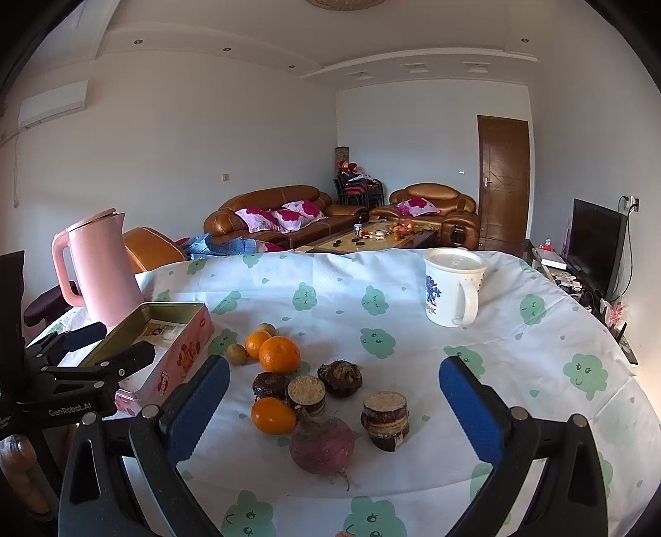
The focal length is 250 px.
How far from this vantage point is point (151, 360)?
0.484ft

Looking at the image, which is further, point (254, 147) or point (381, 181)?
point (381, 181)

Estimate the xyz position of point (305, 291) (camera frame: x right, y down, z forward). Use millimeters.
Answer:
(-50, 12, 458)

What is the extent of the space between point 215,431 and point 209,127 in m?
3.191

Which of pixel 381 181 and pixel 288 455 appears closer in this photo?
pixel 288 455

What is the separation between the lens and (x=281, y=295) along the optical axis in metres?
0.457

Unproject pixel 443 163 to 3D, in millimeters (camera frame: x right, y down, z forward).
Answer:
(1799, -1981, 3543)

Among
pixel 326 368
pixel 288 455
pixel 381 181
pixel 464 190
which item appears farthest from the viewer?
pixel 381 181

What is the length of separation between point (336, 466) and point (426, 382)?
0.146 m

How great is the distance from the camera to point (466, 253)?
1.166ft

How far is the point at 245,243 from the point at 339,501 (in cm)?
170.9

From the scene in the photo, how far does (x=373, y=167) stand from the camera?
4.175 m

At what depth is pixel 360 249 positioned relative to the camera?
1.759 metres

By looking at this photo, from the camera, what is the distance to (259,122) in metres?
2.856

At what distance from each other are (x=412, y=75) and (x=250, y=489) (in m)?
4.832

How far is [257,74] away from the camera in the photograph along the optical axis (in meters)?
2.561

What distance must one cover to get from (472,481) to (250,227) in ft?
8.287

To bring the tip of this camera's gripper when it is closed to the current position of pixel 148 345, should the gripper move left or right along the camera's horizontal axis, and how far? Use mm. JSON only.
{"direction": "left", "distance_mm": 138}

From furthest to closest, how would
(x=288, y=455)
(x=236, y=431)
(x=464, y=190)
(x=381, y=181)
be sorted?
(x=381, y=181) → (x=464, y=190) → (x=236, y=431) → (x=288, y=455)

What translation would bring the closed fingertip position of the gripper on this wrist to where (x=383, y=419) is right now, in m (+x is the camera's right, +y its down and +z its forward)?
(0.039, 0.071, 0.050)

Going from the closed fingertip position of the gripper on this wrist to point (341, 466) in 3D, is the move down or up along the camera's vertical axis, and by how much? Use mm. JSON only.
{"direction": "down", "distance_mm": 98}

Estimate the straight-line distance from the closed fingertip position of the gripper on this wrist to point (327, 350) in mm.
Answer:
195

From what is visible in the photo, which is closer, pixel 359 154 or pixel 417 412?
pixel 417 412

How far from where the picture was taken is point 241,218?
2.515 metres

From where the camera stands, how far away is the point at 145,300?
0.462 m

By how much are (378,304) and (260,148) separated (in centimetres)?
335.8

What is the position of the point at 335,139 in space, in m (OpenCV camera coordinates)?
(0.042, -2.729, 4.231)
